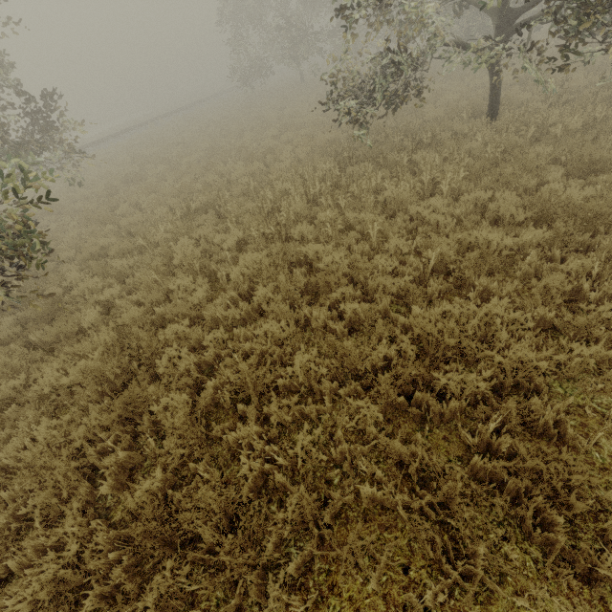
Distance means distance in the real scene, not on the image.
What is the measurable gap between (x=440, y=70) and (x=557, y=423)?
23246 millimetres

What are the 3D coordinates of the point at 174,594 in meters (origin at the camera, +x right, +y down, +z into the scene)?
(-1.20, 2.62, 2.78)

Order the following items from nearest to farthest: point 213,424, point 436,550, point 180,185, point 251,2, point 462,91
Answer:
point 436,550
point 213,424
point 180,185
point 462,91
point 251,2

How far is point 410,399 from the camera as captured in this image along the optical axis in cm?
387

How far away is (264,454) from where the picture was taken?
354cm

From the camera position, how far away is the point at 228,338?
5457 millimetres

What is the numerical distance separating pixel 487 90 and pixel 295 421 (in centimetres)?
1535

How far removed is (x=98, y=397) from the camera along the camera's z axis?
15.7 feet

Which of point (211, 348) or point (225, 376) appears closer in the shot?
point (225, 376)

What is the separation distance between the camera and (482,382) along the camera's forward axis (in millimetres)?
3201

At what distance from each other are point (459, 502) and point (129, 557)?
10.8 ft

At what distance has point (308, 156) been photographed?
11406 mm

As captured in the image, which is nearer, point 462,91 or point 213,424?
point 213,424

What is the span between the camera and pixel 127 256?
8.59 m

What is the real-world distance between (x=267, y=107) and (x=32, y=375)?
24.0 m

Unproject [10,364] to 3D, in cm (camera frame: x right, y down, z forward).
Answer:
(-525, 105, 545)

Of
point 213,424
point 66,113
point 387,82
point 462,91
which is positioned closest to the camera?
point 213,424

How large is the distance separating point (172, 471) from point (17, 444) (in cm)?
244

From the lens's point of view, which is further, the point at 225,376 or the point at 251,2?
the point at 251,2

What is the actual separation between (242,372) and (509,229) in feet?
17.8

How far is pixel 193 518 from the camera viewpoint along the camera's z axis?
3.09 meters

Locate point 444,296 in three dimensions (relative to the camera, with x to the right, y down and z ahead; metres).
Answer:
(2.29, -0.15, 5.07)
